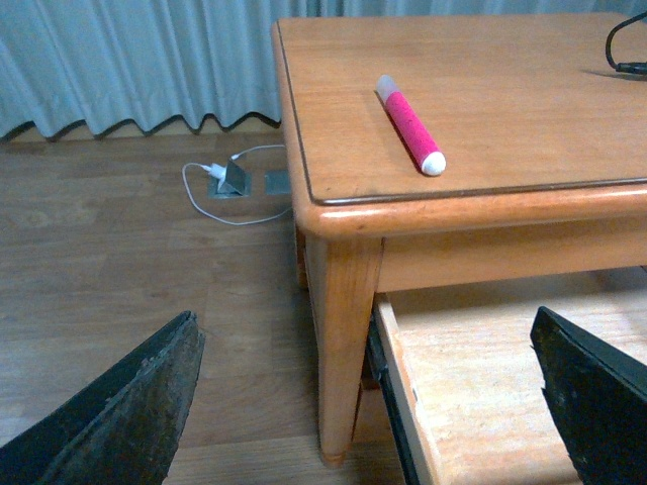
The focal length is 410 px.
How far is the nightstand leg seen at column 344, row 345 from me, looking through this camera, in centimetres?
34.6
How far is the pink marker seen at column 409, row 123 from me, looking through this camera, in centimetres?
28.1
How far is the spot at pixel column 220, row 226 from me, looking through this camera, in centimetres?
101.5
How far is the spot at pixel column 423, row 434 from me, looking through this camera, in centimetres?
26.5
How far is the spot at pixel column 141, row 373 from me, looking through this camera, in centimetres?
7.5
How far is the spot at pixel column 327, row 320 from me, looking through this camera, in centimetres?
32.0
